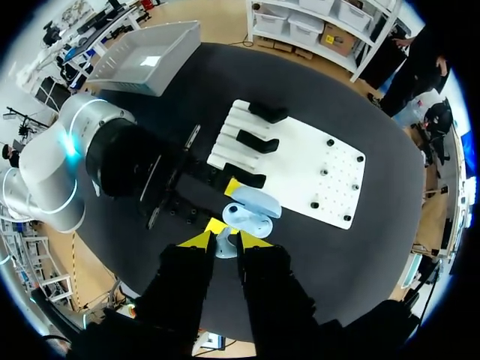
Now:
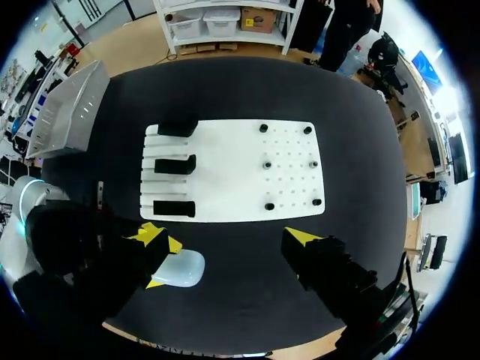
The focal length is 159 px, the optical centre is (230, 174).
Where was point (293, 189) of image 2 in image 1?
[335, 200]
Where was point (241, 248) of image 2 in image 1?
[279, 231]
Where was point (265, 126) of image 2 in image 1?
[332, 141]
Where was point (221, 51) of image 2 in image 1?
[296, 55]
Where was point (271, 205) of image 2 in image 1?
[316, 205]
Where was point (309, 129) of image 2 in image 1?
[361, 158]
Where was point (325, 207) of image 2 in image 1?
[351, 226]
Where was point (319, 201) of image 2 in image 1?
[349, 218]
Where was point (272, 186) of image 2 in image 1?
[322, 190]
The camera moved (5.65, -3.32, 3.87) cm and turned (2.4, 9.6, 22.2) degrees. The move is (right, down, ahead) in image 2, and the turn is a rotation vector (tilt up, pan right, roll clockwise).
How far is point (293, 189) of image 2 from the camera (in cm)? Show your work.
Same point in image 1: (335, 200)
Lens distortion: too large to triangulate
Depth ≈ 22.7 cm
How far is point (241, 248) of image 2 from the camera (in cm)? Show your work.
Same point in image 1: (279, 231)
Lens distortion: too large to triangulate
Depth ≈ 21.7 cm
